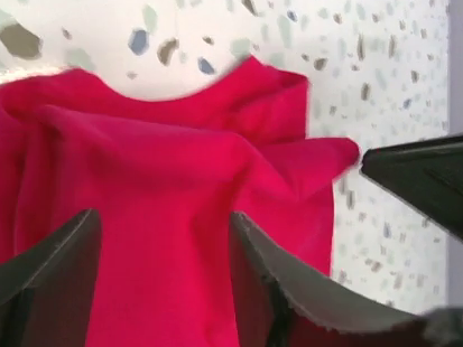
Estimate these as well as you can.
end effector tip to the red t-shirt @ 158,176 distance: 3.7 inches
